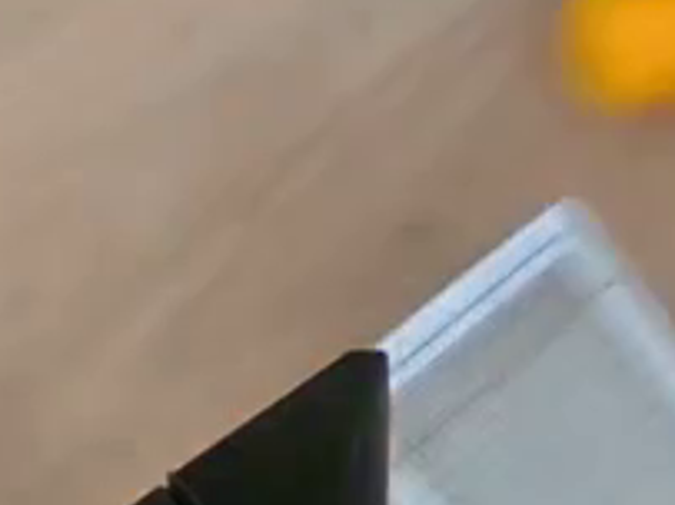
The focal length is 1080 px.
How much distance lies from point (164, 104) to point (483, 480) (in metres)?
0.099

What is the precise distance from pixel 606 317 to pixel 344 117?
0.067m

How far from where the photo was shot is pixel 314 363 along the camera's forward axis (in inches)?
9.06

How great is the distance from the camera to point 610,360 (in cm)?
21.5

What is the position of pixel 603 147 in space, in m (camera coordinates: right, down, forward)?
(0.057, -0.022, 0.226)

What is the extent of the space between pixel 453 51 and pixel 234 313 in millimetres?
71

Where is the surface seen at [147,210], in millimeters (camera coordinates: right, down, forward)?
(-37, -9, 224)

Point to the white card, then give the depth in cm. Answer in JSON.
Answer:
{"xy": [576, 466], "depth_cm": 21.8}

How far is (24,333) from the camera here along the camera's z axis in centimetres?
22.6

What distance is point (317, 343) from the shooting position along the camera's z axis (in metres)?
0.230

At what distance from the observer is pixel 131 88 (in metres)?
0.220

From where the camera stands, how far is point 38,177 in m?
0.221

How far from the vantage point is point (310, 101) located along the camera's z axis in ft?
0.728

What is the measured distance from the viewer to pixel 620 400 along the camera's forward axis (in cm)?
21.6

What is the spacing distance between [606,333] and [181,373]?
8.7cm
